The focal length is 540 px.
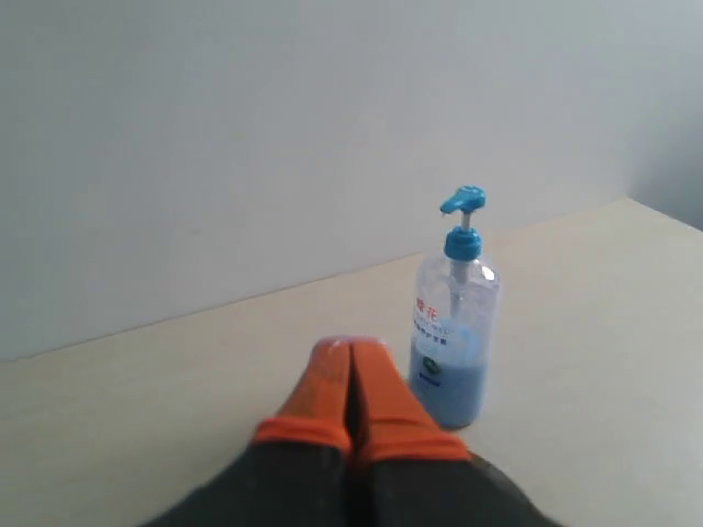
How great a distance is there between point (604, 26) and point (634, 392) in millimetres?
543

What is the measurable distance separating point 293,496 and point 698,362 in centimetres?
75.7

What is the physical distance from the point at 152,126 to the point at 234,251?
0.664 ft

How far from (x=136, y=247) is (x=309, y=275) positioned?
0.823 feet

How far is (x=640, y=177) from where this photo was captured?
1061 millimetres

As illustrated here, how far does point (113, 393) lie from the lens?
629mm

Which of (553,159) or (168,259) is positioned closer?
(168,259)

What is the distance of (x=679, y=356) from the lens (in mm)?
683

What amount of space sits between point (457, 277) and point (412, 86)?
0.334 m

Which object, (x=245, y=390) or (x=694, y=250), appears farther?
(x=694, y=250)

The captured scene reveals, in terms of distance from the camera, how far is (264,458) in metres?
0.073

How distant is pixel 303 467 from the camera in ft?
0.231

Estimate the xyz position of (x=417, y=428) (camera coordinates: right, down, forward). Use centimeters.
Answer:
(1.0, 2.9, 8.3)

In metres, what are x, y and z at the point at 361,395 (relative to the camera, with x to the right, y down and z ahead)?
(0.002, 0.027, 0.094)

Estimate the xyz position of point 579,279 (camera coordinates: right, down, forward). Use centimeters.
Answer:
(35.0, 6.1, 83.0)

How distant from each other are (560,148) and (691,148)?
36.8 cm

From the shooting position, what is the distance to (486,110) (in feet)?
2.653

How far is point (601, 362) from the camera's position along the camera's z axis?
671 millimetres

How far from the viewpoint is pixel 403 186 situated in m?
0.810

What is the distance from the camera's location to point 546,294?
79.6cm

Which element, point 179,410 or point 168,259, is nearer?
point 179,410

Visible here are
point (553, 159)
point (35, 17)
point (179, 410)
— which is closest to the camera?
point (35, 17)

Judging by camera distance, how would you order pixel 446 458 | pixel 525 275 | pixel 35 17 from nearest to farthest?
pixel 446 458 < pixel 35 17 < pixel 525 275
